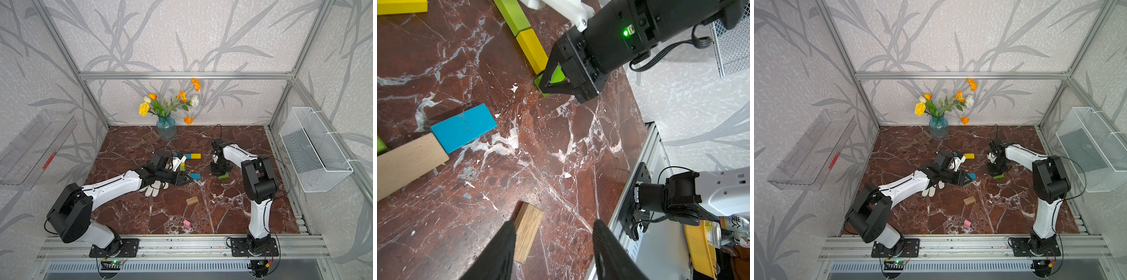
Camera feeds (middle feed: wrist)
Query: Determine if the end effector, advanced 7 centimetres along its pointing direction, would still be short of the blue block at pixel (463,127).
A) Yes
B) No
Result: A) Yes
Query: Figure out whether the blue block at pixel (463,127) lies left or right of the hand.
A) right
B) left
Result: B) left
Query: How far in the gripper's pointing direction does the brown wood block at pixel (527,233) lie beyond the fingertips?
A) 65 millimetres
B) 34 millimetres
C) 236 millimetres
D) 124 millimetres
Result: A) 65 millimetres
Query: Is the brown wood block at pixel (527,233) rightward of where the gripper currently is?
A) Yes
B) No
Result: B) No
